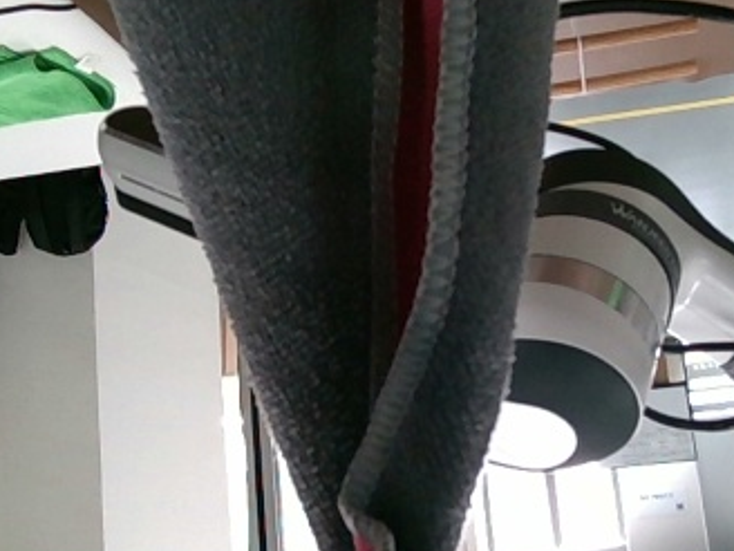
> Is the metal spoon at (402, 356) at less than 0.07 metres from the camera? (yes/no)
I can't answer that: there isn't a metal spoon in the photo.
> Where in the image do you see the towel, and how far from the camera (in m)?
(309, 92), 0.150 metres
